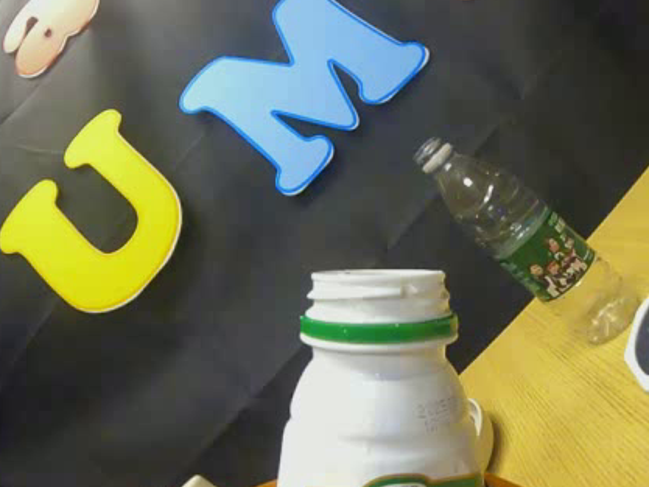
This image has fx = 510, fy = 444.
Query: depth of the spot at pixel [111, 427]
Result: 799 mm.
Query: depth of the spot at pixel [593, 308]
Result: 335 mm.
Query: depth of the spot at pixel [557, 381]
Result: 347 mm.
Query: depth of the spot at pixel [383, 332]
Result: 106 mm.
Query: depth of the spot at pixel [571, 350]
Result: 375 mm.
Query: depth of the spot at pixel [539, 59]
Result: 800 mm.
